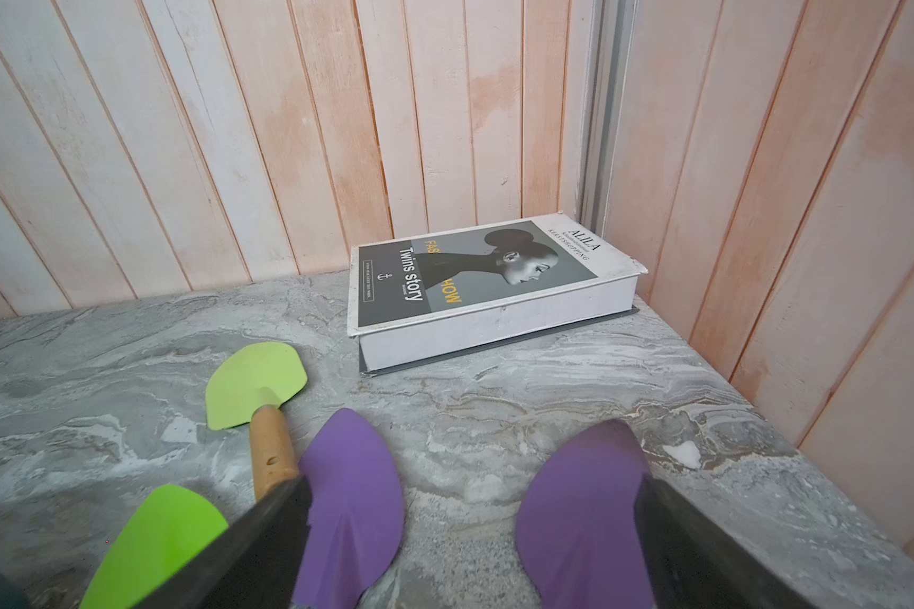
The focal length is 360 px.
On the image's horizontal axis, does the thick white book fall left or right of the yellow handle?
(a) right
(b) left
(a)
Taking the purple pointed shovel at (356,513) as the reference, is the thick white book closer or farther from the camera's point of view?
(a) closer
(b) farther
(b)
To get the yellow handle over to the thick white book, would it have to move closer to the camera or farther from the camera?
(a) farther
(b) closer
(a)
